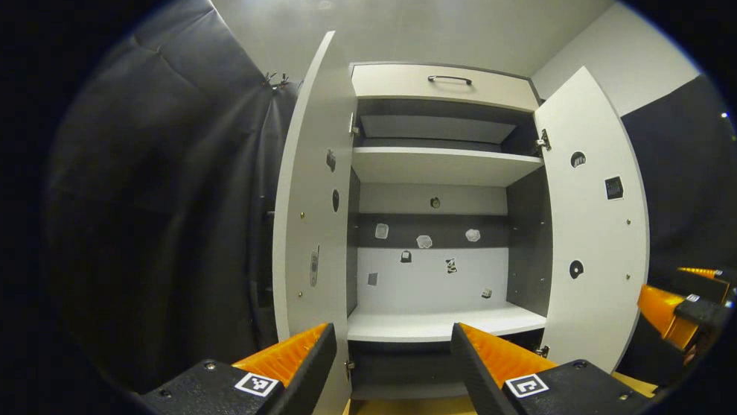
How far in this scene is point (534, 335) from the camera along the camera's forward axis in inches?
15.14

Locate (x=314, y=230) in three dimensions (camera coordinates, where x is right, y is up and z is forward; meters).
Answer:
(-0.065, -0.031, 0.281)

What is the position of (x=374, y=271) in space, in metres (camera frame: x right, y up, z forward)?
(0.016, -0.215, 0.681)

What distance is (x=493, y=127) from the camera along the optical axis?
1.955 ft

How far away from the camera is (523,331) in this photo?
14.13 inches

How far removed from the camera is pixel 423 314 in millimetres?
561

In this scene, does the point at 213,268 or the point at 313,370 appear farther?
the point at 213,268

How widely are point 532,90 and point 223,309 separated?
46.23 inches

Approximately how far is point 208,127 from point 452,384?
3.467 feet

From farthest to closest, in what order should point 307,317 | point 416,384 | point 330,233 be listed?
point 416,384
point 330,233
point 307,317

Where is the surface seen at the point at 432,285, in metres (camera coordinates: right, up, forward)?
(0.188, -0.263, 0.651)

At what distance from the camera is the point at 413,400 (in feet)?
1.18

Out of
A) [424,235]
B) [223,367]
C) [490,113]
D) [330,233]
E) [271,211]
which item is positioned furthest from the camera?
[271,211]

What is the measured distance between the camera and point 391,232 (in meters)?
0.70

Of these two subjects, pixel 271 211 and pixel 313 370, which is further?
pixel 271 211

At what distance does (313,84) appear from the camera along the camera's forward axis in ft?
0.82

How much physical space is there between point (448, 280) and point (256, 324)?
676 millimetres

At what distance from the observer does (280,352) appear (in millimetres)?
100

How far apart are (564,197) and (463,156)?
25.0cm

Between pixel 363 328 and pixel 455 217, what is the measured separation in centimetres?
44.4

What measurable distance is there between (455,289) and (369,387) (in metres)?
0.41

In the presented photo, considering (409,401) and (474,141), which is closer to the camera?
(409,401)

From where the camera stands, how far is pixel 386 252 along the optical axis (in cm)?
68.7
